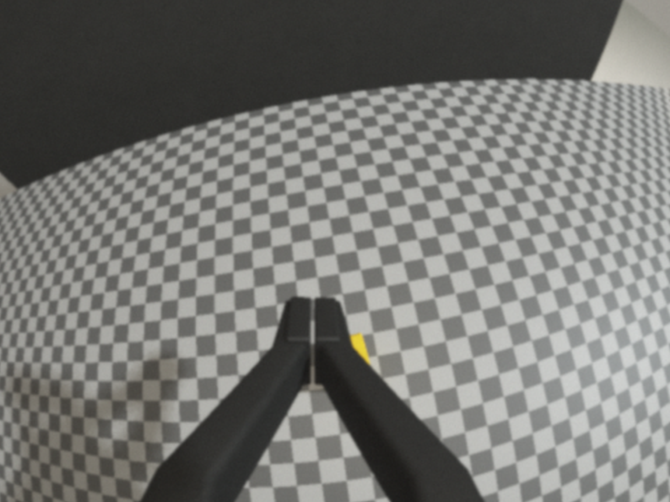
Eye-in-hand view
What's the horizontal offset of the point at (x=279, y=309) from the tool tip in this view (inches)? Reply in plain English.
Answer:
In the left-right direction, the point at (x=279, y=309) is displaced from the claw by 0.9 inches left.
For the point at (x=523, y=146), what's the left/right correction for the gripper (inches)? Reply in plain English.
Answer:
I need to move sideways to line up with the point at (x=523, y=146), and the move is 7.3 inches right.
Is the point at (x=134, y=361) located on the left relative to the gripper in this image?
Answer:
Yes
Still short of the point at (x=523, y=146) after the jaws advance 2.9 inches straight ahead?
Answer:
Yes
